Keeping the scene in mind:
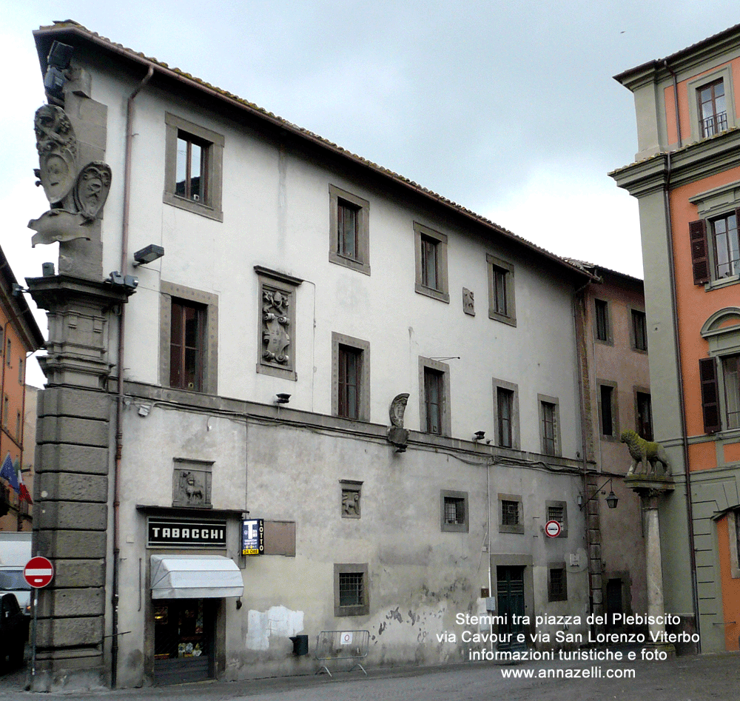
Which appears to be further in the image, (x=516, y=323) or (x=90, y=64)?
(x=516, y=323)

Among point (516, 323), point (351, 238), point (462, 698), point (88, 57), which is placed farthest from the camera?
point (516, 323)

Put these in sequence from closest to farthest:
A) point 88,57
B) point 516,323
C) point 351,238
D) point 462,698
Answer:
point 462,698
point 88,57
point 351,238
point 516,323

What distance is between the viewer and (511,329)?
27.7 meters

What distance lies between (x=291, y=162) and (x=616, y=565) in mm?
15860

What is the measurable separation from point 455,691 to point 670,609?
859 centimetres

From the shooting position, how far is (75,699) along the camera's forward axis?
14883 mm

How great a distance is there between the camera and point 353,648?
68.3 ft

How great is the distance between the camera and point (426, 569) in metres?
23.1

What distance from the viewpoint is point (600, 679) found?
1777 cm

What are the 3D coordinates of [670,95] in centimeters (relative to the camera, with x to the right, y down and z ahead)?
(765, -649, 2494)

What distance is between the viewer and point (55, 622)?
15.7 meters

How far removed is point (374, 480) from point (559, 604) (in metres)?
8.26

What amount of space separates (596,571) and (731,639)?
6650mm

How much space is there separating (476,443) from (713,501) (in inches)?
235

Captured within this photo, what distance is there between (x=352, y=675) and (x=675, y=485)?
9.00m

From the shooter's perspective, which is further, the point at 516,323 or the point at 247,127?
the point at 516,323

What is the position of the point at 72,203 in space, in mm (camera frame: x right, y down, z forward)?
(-5256, -2605, 17344)

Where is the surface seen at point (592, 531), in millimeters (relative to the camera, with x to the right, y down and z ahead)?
(6503, 5302, 28672)

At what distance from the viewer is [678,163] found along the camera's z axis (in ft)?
79.6

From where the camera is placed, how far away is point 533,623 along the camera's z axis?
2592 centimetres

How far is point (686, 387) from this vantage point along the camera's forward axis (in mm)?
23625

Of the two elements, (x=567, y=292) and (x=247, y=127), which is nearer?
(x=247, y=127)
